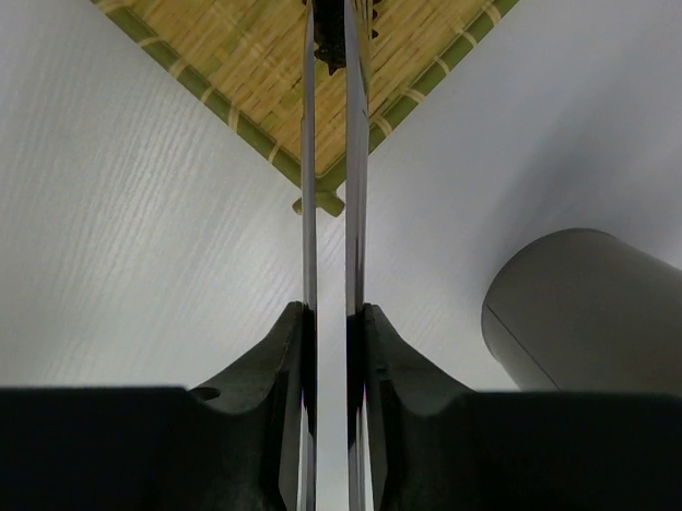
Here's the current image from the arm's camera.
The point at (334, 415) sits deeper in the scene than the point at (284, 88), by 8.2 centimeters.
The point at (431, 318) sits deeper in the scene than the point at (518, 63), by 4.8 centimeters.
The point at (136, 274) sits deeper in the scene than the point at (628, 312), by 4.6 centimeters.
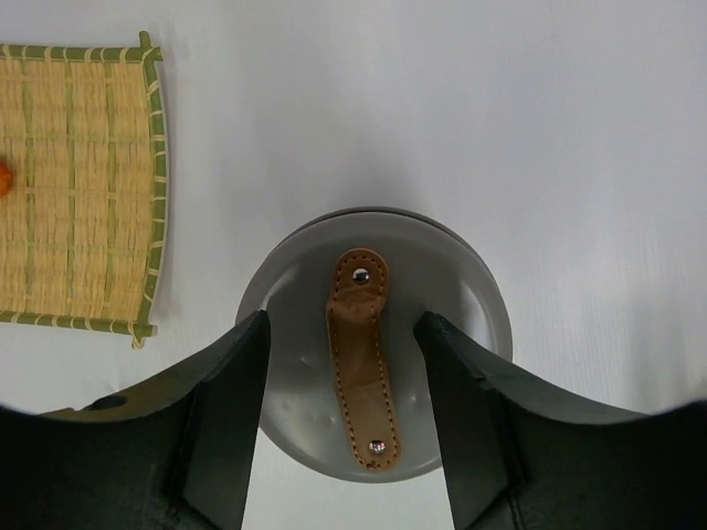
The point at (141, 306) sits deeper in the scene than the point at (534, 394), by 23.8 centimeters.
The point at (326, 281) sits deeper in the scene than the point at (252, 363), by 3.2 centimeters.
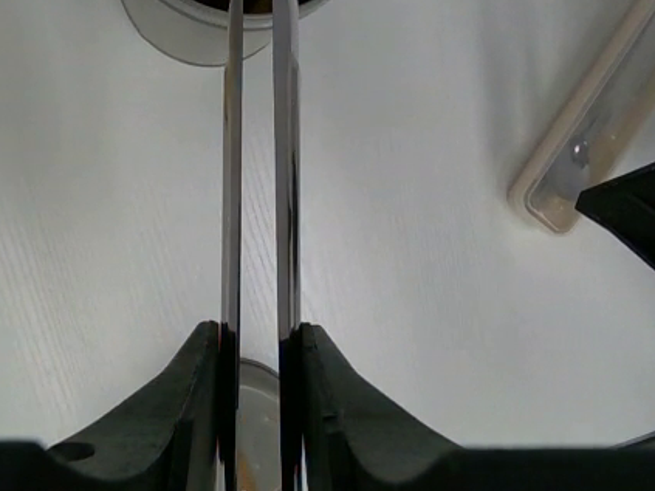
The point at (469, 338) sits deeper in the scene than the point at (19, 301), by 9.8 centimeters.
